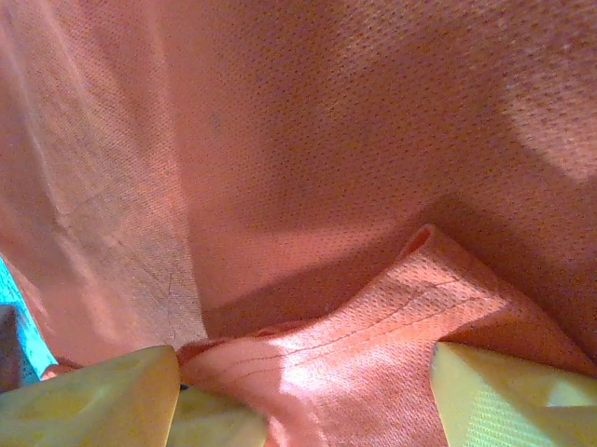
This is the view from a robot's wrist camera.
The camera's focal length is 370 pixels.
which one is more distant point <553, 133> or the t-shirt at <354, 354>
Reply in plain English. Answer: Between point <553, 133> and the t-shirt at <354, 354>, the one lying at greater depth is the t-shirt at <354, 354>.
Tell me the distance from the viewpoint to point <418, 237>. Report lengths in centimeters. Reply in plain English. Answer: The depth of point <418, 237> is 8.2 centimeters.
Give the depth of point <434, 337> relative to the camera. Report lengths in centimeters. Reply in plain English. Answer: The distance between the lens and point <434, 337> is 8.7 centimeters.
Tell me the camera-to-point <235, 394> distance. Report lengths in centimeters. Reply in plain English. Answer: Point <235, 394> is at a depth of 15.0 centimeters.
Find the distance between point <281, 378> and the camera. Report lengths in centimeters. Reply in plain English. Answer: The camera sees point <281, 378> at a depth of 13.0 centimeters.
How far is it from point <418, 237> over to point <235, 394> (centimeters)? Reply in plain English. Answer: The vector from point <418, 237> to point <235, 394> has a length of 11.0 centimeters.
